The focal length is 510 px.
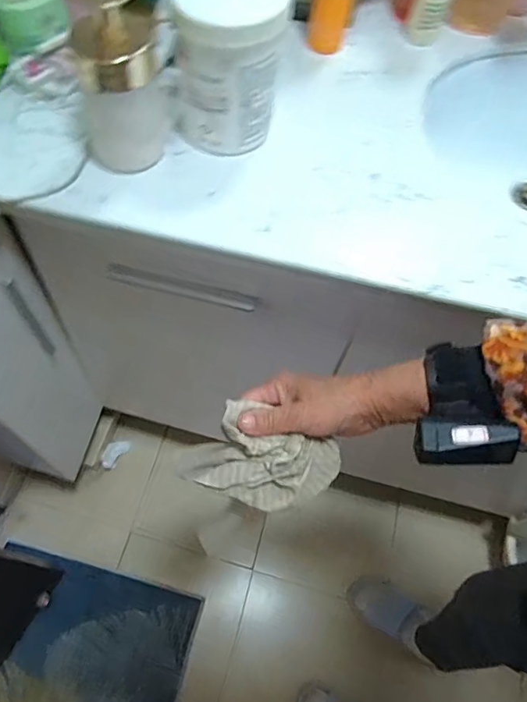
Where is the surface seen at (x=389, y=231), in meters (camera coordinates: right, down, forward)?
(0.198, -0.190, 0.867)

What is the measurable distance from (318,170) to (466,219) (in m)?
0.273

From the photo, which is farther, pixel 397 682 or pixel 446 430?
pixel 397 682

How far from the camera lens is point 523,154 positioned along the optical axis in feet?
2.717

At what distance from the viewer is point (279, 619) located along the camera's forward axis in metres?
1.116

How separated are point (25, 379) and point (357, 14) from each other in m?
0.826

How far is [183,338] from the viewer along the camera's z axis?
0.824m

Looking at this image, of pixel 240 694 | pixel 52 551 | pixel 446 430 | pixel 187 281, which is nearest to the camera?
pixel 446 430

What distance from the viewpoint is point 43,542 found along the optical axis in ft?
3.711

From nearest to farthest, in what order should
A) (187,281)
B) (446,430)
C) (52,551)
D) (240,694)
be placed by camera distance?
(446,430) < (187,281) < (240,694) < (52,551)

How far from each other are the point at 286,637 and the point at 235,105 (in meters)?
1.057

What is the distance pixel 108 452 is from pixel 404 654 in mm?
814

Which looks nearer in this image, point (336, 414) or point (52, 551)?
point (336, 414)

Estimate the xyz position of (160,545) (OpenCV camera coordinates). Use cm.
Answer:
(-25.2, 47.4, 116.9)

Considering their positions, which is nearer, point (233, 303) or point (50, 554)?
point (233, 303)

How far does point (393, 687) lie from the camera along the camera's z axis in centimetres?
103.8

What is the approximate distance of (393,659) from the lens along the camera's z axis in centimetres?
107.2

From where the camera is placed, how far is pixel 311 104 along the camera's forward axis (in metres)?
0.697

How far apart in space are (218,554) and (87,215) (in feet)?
2.970

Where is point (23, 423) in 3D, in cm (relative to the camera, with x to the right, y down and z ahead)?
(-49.4, 15.2, 98.2)

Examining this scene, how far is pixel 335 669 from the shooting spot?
1061mm

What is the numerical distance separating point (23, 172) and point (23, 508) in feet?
2.927

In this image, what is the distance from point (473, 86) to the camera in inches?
29.87
